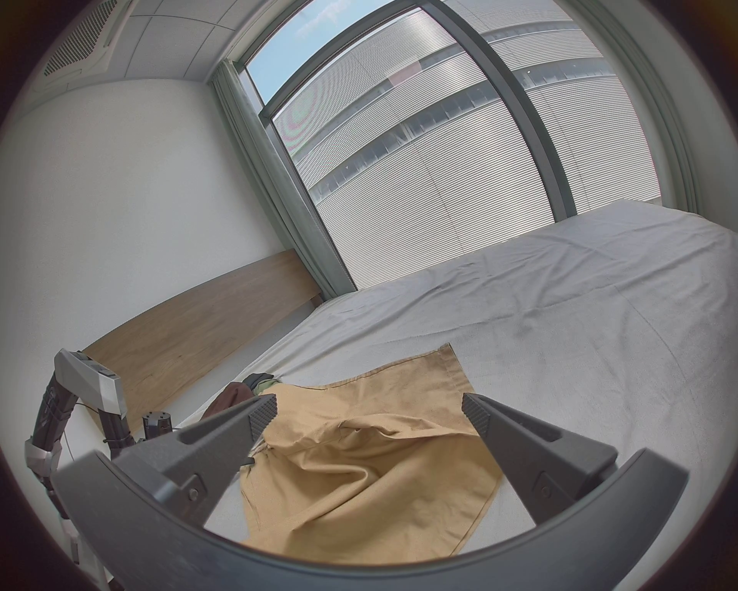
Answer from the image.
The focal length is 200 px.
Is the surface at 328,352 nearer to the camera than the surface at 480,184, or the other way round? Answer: the surface at 328,352
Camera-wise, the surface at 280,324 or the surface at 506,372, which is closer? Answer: the surface at 506,372
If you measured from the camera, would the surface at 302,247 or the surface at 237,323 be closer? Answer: the surface at 237,323
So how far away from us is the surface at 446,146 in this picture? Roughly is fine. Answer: about 88 centimetres
